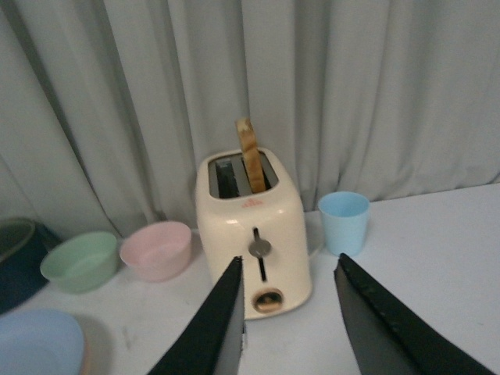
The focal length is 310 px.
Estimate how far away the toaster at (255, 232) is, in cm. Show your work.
True span ≈ 12.3 cm
Opposite edges: (202, 243), (304, 222)
Apparent span = √((304 - 202)² + (243 - 222)²) = 104 px
Distance from the camera = focal length × true span / apparent span = 310 × 12.3 / 104 = 36.7 cm
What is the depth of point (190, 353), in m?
0.062
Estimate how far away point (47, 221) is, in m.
0.563
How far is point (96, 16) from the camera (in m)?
0.408
